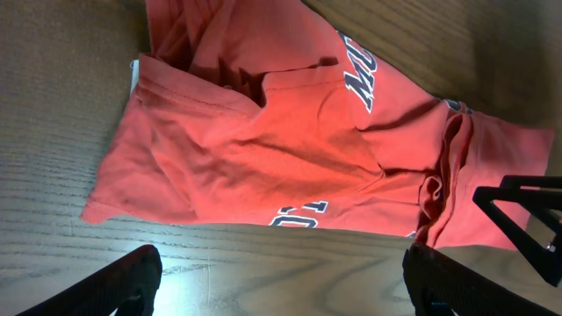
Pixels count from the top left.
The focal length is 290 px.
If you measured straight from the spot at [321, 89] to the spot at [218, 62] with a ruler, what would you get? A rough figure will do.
0.08 m
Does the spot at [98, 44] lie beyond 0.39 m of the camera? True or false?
False
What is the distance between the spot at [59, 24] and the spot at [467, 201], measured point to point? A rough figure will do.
0.40 m
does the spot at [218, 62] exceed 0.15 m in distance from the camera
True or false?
True
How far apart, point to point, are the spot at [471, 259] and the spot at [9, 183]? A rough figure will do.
0.51 m
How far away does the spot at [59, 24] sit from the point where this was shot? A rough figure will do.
0.17 m
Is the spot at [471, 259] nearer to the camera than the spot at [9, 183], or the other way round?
The spot at [9, 183]
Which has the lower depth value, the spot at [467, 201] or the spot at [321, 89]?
The spot at [321, 89]
